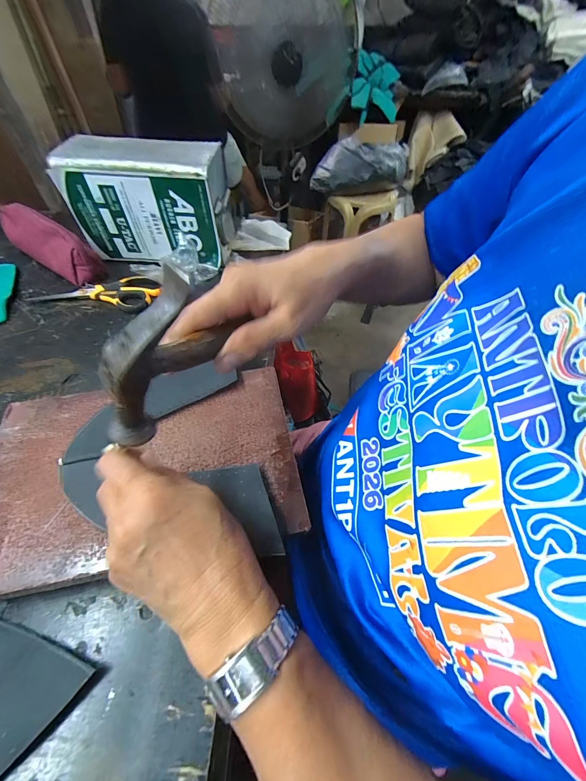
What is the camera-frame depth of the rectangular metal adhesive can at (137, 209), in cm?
51.7
